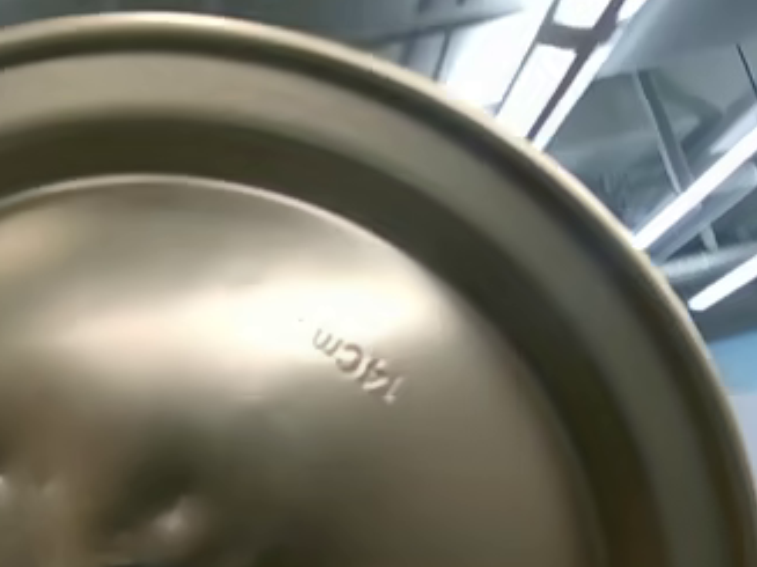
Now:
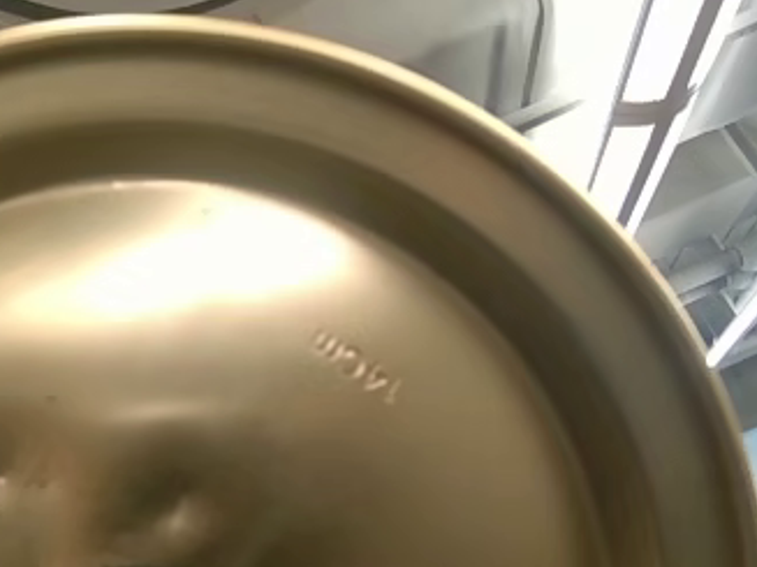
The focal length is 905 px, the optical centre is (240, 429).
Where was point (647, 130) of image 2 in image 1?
[568, 56]
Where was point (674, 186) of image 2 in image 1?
[579, 122]
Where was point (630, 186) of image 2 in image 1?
[541, 112]
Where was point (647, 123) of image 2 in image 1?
[570, 49]
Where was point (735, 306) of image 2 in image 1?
hidden
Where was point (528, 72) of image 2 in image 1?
out of view
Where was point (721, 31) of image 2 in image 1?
out of view
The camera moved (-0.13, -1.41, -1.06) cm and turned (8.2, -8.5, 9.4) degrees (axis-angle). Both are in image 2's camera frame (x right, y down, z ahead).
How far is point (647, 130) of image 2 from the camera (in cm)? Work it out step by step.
Match in image 1: (568, 56)
Lens distortion: small
Corrected for the turn = (568, 56) rotated by (-8.2, 8.5, -9.4) degrees = (650, 123)
Parallax in y = 123 - 130 = -7 px, too small to triangulate
Estimated depth ~ 211.0 cm
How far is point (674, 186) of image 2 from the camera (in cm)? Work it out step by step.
Match in image 1: (579, 122)
Lens distortion: small
Corrected for the turn = (579, 122) rotated by (-8.2, 8.5, -9.4) degrees = (676, 183)
Parallax in y = 183 - 186 = -3 px, too small to triangulate
Estimated depth ~ 411.0 cm
